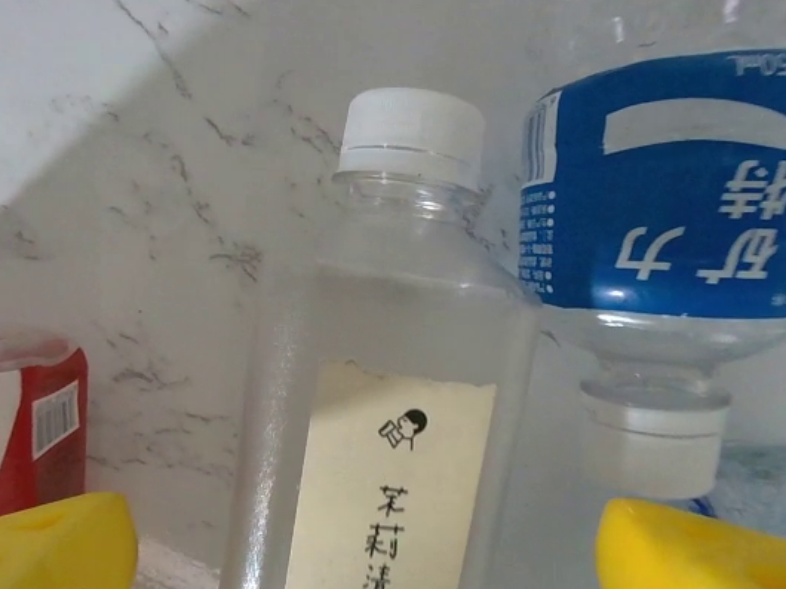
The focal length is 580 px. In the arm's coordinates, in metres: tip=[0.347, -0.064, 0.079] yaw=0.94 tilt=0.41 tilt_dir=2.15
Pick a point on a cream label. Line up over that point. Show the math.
Cream label: at (392, 439)
Where the gripper would land: (356, 501)
Gap right in the image: about 0.007 m
Gap up in the image: about 0.011 m
Image right, in the arm's axes = (cos(yaw), sin(yaw)) = (cos(0.94), sin(0.94)) = (0.590, 0.808)
Image up, in the arm's axes = (-sin(yaw), cos(yaw)) = (-0.808, 0.590)
Move = gap right * image right + gap up * image up = 0.007 * (0.590, 0.808) + 0.011 * (-0.808, 0.590) = (-0.005, 0.012) m
Target = tip + move = (0.347, -0.064) + (-0.005, 0.012) = (0.342, -0.052) m
Distance to move = sqrt((-0.005)^2 + 0.012^2) = 0.013 m
Already lined up (within 0.02 m)? 0.013 < 0.02, so yes
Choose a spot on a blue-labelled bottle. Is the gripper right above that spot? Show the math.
Blue-labelled bottle: at (674, 187)
Where the gripper would land: (356, 501)
Gap right in the image: about 0.058 m
Gap up in the image: about 0.057 m
Image right, in the arm's axes = (cos(yaw), sin(yaw)) = (cos(0.94), sin(0.94)) = (0.590, 0.808)
Image up, in the arm's axes = (-sin(yaw), cos(yaw)) = (-0.808, 0.590)
Move = gap right * image right + gap up * image up = 0.058 * (0.590, 0.808) + 0.057 * (-0.808, 0.590) = (-0.012, 0.080) m
Target = tip + move = (0.347, -0.064) + (-0.012, 0.080) = (0.335, 0.016) m
Distance to move = sqrt((-0.012)^2 + 0.080^2) = 0.081 m
Lined up (within 0.02 m)? 0.081 >= 0.02, so no
